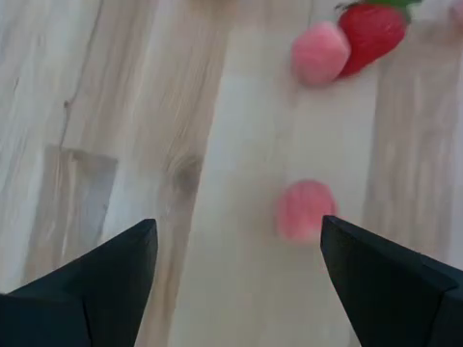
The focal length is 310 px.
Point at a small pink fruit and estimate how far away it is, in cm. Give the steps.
Position in the image: (305, 209)
Edges: (298, 241), (313, 180)
Apparent size = √((313 - 298)² + (241 - 180)²) = 63 px
Actual size ≈ 3.0 cm
Depth = focal length · actual size / apparent size = 310 · 3.0 / 63 = 14.8 cm
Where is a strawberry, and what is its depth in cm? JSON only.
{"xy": [371, 35], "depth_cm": 15.3}
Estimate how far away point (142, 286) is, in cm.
8.9
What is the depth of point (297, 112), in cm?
17.1
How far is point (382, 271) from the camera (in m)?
0.072
